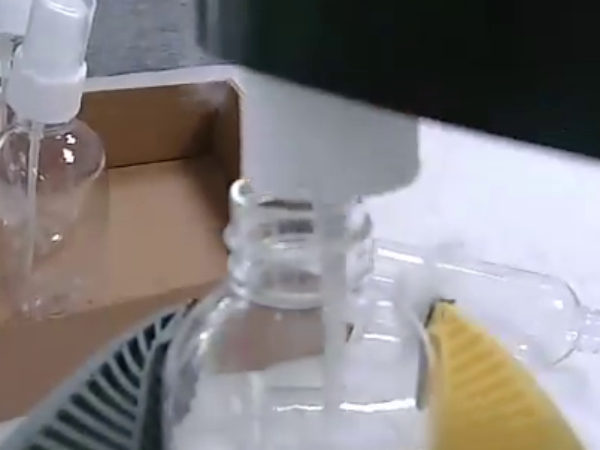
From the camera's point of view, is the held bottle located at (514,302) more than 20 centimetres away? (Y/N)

Y

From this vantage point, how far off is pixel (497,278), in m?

0.359 metres

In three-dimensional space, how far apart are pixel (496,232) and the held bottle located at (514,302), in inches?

2.3 inches

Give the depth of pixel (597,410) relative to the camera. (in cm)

30.0 centimetres

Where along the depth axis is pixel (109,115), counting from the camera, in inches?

14.3 inches

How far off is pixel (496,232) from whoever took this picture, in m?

0.393 metres

